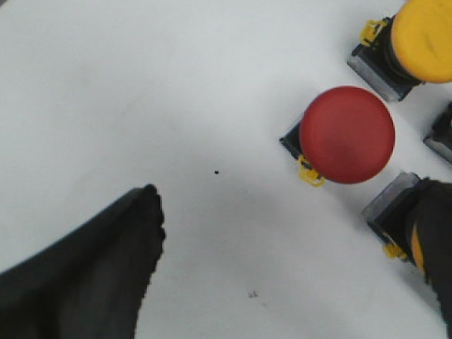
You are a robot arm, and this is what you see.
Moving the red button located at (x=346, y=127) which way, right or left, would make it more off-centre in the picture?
right
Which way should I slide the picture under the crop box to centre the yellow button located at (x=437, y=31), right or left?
left
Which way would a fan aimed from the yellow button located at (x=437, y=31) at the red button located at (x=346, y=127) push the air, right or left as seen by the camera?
left
